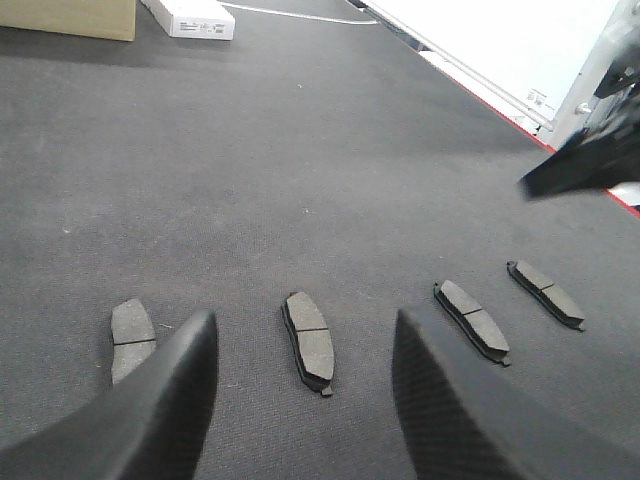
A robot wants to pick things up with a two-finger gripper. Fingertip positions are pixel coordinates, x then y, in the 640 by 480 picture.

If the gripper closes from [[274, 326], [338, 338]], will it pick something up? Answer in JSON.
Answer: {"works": true}

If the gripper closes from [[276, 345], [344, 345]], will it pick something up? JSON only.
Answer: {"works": true}

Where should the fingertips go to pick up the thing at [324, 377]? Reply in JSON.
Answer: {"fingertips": [[281, 340], [336, 337]]}

